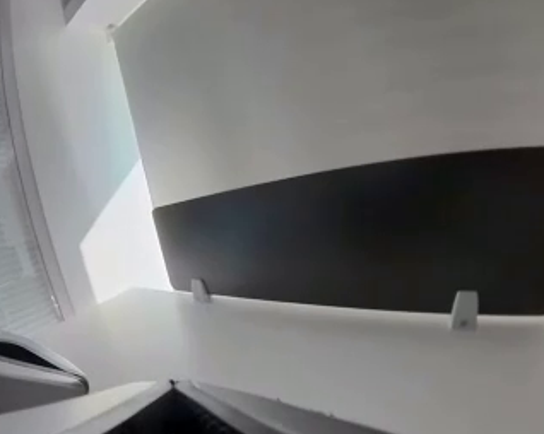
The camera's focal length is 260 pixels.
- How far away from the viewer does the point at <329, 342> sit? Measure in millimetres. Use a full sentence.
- The camera is separated from the point at <329, 342> by 393 mm.
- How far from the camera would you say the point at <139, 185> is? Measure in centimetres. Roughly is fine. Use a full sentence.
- The point at <139, 185> lies at roughly 86 cm from the camera.
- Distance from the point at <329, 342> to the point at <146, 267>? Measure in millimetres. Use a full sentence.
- The 3D distance between the point at <146, 267> and the point at <329, 342> comes to 711 mm.
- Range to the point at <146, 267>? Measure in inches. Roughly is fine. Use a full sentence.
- From the lens, the point at <146, 267> is about 33 in away.
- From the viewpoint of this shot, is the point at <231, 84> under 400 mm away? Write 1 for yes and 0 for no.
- 0
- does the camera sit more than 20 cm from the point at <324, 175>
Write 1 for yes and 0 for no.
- 1
